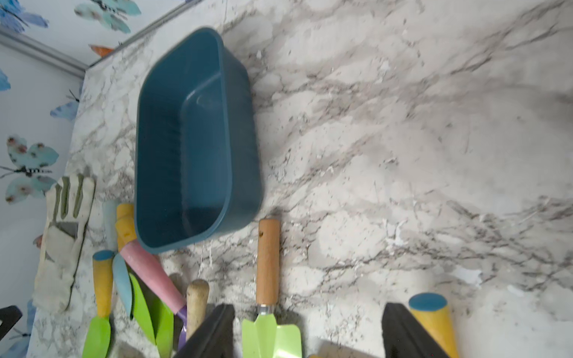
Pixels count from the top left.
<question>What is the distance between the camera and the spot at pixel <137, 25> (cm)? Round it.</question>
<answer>56 centimetres</answer>
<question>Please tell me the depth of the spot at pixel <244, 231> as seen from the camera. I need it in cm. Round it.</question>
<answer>31 centimetres</answer>
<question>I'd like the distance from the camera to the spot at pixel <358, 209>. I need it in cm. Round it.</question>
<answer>24 centimetres</answer>
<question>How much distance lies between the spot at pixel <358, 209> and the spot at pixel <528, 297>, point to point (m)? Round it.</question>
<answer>0.13 metres</answer>
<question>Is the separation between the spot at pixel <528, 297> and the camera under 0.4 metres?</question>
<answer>Yes</answer>
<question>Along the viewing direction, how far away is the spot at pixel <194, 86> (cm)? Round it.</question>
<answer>38 centimetres</answer>
